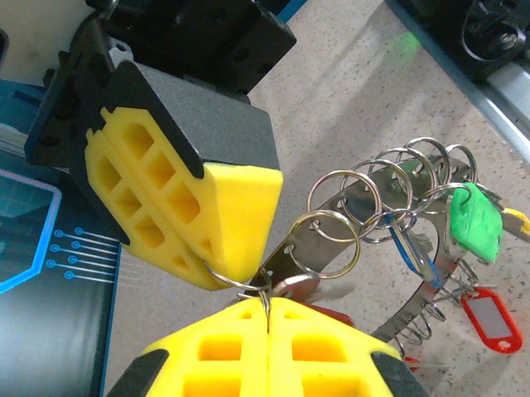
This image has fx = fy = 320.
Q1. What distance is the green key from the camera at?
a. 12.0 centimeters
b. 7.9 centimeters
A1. a

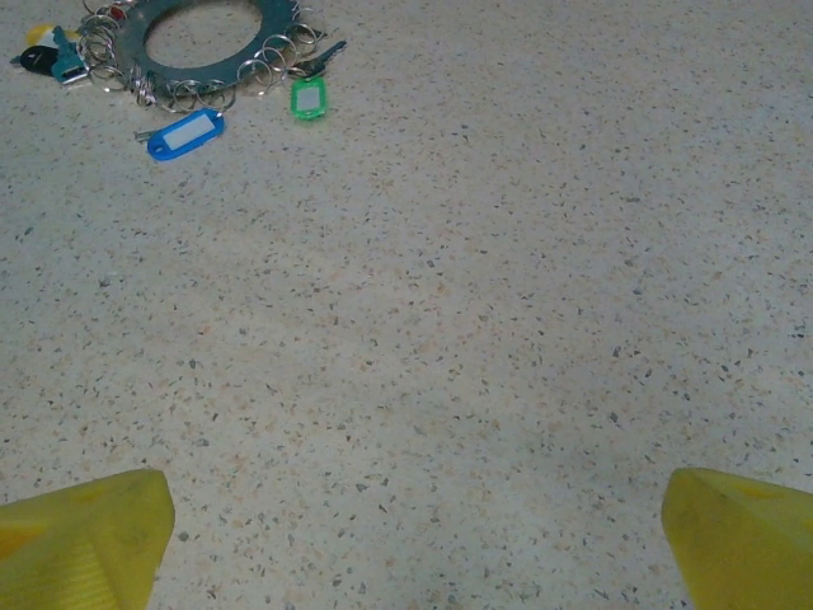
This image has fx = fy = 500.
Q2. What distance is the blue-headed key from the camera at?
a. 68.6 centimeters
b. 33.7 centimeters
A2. b

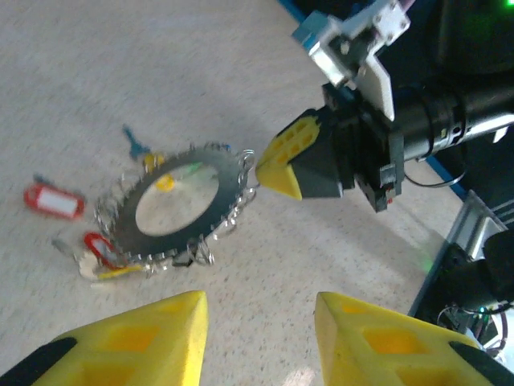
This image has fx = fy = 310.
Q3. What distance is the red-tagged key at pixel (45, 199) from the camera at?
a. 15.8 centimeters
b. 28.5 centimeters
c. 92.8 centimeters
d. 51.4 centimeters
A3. b

